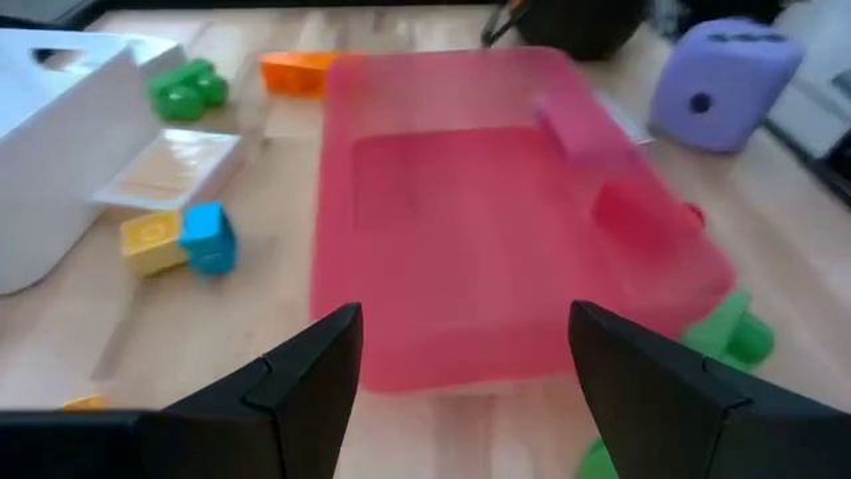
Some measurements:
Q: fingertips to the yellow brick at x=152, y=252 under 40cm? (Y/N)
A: Y
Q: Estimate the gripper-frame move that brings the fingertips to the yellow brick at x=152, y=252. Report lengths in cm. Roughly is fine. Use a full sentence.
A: The TCP reaches the yellow brick at x=152, y=252 after a tool-frame translation of 18cm to the left, 4cm down and 14cm forward.
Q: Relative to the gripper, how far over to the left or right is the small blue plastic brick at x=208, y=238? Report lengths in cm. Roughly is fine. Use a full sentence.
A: To line the gripper up with the small blue plastic brick at x=208, y=238, it needs to move 14cm to the left.
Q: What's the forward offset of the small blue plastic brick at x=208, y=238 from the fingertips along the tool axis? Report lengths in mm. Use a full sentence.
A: The approach-axis offset between the TCP and the small blue plastic brick at x=208, y=238 is 138mm.
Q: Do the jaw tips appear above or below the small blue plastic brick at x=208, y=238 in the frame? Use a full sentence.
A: The jaw tips appear below the small blue plastic brick at x=208, y=238 in the frame.
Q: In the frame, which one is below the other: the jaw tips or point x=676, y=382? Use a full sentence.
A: In the frame, point x=676, y=382 is below the jaw tips.
